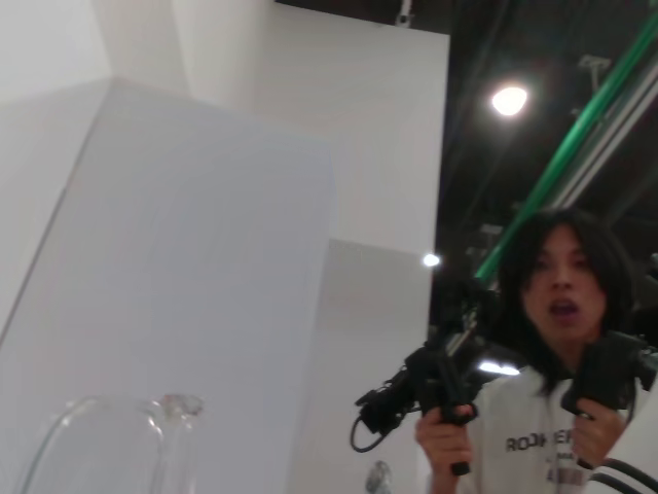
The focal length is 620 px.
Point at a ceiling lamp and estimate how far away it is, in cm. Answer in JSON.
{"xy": [509, 100], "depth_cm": 397.8}
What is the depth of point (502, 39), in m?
3.75
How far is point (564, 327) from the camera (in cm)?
110.7
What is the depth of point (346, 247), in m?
2.19
